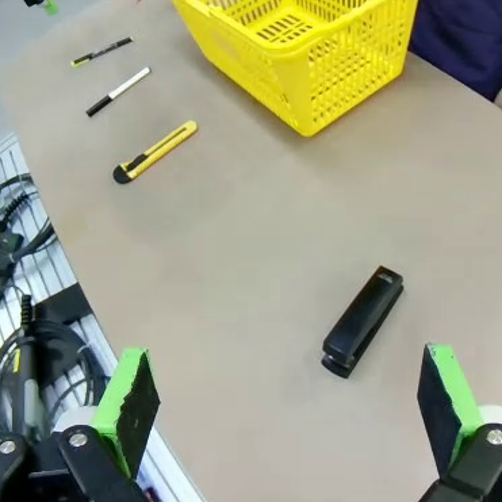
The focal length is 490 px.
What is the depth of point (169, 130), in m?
0.731
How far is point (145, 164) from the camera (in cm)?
68.7
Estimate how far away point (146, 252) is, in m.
0.612
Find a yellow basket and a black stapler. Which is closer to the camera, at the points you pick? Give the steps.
Yellow basket: at (299, 6), depth ≈ 82.3 cm
Black stapler: at (351, 337), depth ≈ 45.8 cm
Compare the depths: 45.8 < 82.3
Answer: black stapler
